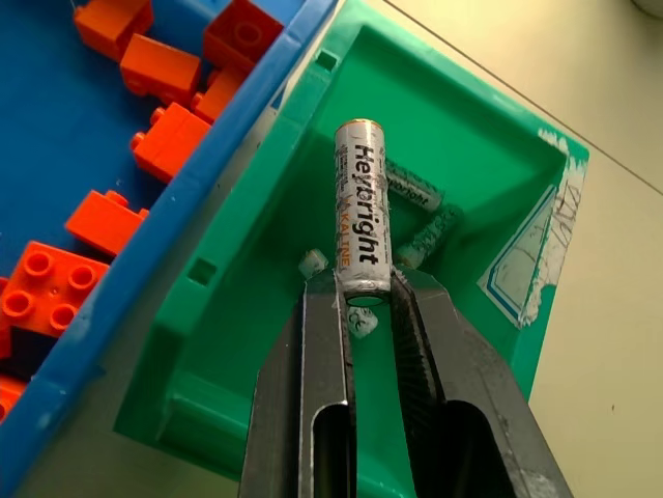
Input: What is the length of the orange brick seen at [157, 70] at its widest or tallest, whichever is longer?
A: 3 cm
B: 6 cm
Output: A
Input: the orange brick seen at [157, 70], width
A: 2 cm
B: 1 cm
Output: A
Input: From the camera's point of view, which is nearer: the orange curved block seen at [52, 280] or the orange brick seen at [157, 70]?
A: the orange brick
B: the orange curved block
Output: B
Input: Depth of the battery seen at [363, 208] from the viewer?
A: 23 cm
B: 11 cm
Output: B
